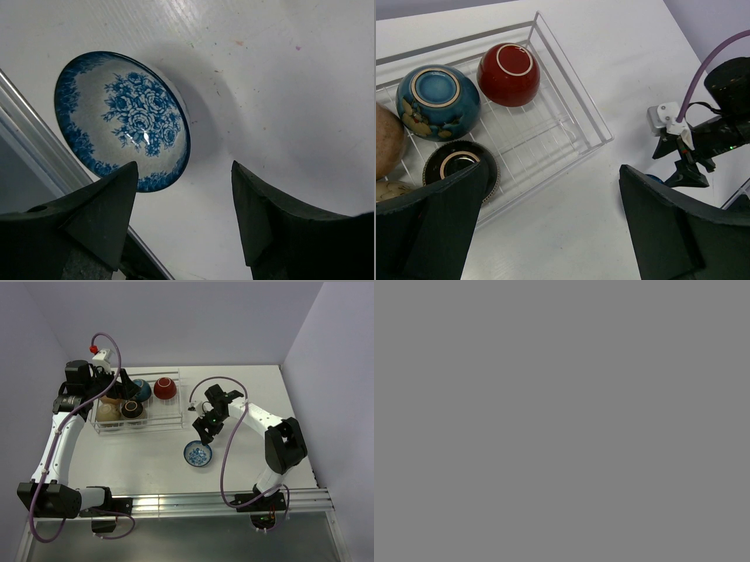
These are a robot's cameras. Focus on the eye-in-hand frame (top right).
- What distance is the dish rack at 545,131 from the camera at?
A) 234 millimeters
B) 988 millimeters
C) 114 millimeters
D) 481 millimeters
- D
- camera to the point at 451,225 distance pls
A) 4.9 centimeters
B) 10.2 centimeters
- B
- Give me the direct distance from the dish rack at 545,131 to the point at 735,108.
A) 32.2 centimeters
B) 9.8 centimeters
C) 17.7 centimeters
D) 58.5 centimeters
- A
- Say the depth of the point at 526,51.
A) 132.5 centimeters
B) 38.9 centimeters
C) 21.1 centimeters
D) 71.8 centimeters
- B
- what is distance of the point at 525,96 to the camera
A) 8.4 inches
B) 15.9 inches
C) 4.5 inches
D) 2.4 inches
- B
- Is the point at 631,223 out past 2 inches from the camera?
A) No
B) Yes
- B
